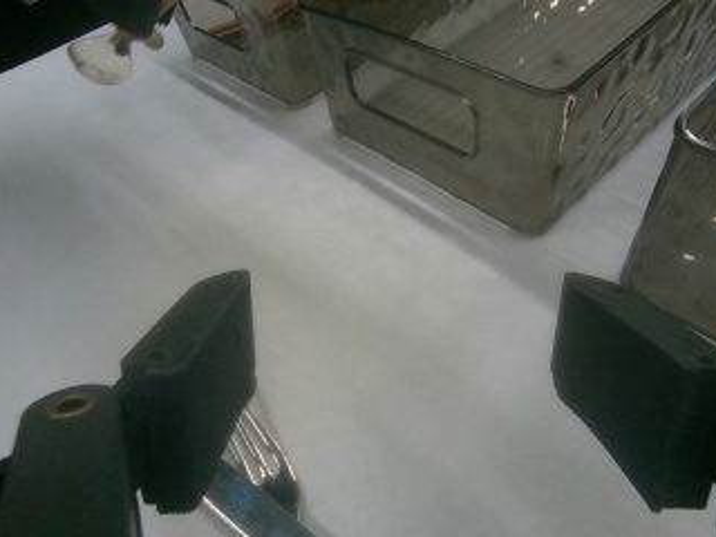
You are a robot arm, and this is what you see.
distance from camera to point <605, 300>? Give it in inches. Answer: 3.3 inches.
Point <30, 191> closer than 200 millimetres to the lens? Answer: No.
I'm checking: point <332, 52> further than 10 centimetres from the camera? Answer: Yes.
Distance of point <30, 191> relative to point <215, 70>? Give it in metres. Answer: ~0.158 metres
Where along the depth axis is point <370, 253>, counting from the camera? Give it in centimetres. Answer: Roughly 23.5 centimetres from the viewpoint.
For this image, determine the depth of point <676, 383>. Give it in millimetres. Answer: The camera is 67 millimetres from point <676, 383>.
